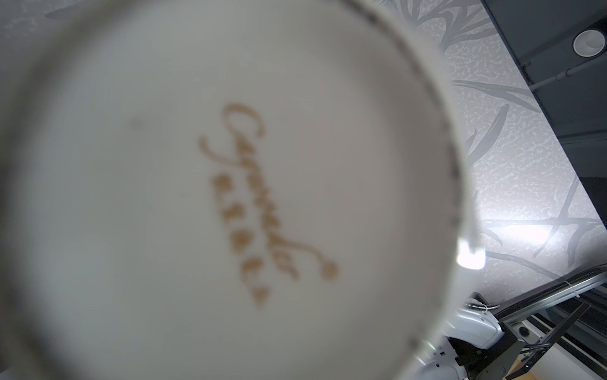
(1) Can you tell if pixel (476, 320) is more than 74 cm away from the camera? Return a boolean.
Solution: false
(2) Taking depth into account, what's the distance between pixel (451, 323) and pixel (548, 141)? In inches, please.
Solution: 27.3 in
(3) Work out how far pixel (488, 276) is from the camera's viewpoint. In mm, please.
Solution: 717 mm
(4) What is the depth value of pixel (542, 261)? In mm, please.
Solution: 692 mm
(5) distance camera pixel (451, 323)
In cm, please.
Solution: 34.4 cm
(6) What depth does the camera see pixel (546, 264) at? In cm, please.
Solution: 69.2 cm
